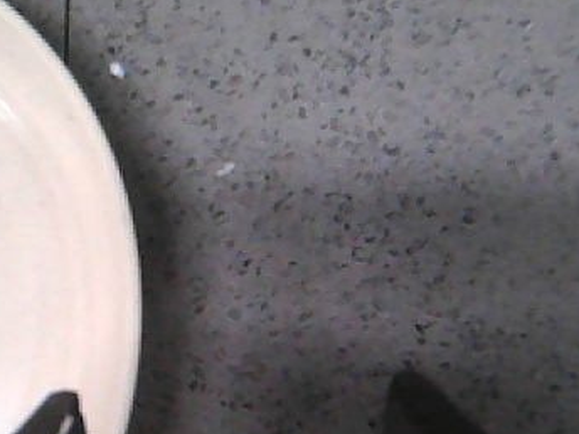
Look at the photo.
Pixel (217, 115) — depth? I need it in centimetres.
By my estimate, pixel (217, 115) is 21.2 cm from the camera.
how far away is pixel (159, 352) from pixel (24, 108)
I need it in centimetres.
Between pixel (24, 108) and pixel (159, 352), the distance is 6.8 cm.
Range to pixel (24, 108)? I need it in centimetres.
Measured from the camera, pixel (24, 108) is 20.0 cm away.
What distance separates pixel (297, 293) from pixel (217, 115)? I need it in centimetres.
Measured in 3D, the distance from pixel (297, 293) to pixel (217, 115) is 5.0 cm.
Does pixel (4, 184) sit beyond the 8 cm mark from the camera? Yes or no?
yes
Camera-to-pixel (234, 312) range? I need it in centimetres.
The distance between the lens and pixel (234, 312) is 19.9 cm.
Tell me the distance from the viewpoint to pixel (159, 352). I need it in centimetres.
Along the camera's viewing axis, pixel (159, 352) is 19.7 cm out.
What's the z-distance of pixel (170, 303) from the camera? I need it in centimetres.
Along the camera's viewing axis, pixel (170, 303) is 20.0 cm out.
